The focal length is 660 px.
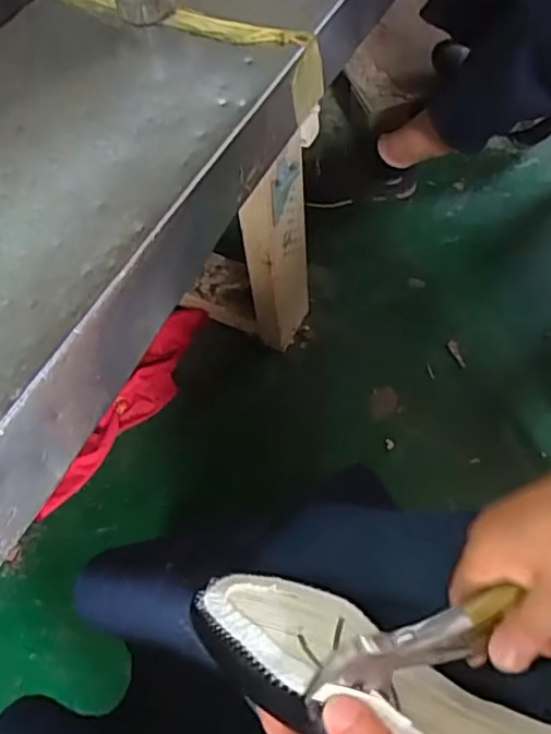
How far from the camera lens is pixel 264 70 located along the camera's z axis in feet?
1.462

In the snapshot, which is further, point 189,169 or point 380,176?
point 380,176

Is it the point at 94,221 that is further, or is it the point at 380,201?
the point at 380,201

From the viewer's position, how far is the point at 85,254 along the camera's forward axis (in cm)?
38.5

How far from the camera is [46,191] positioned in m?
0.409

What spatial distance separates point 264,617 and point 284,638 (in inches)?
0.76

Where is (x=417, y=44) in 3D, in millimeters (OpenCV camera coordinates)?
(289, -658, 1327)

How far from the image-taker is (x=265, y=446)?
110.3 centimetres

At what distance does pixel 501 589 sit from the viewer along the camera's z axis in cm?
35.6

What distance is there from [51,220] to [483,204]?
104.6 cm

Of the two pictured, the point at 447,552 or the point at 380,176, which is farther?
the point at 380,176

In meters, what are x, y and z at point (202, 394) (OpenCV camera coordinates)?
(-0.123, 0.046, 1.122)

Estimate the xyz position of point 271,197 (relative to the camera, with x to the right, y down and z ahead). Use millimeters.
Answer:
(-5, -207, 803)

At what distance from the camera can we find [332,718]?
1.129 feet

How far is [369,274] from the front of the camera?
47.53 inches

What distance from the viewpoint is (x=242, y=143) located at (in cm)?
43.2

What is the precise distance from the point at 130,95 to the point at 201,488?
0.730 meters

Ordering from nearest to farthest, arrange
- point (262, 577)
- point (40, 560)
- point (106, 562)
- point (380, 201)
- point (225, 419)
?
point (262, 577), point (106, 562), point (40, 560), point (225, 419), point (380, 201)

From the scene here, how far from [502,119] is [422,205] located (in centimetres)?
30.6

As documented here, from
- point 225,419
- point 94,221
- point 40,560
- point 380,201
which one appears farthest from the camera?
point 380,201

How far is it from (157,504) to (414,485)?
1.328 feet

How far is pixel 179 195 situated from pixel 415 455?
28.99 inches

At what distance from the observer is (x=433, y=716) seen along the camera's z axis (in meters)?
0.370
